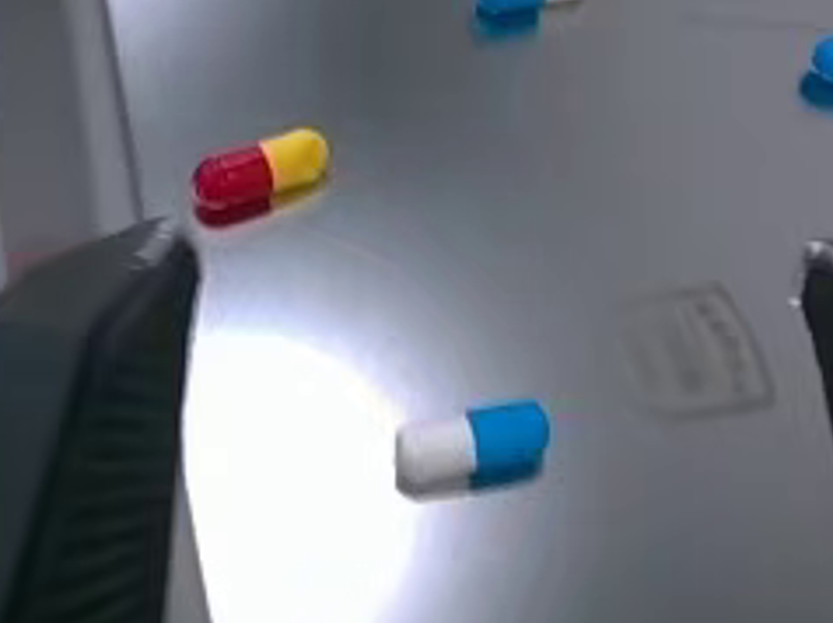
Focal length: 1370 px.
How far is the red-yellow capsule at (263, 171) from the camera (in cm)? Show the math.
Physical size ≈ 2.0 cm
Edges: (197, 193), (327, 150)
Apparent size = √((327 - 197)² + (193 - 150)²) = 137 px
Distance from the camera = focal length · physical size / apparent size = 1370 · 2.0 / 137 = 20.0 cm
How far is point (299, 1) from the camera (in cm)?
22.3
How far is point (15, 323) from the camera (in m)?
0.080
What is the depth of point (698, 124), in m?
0.216
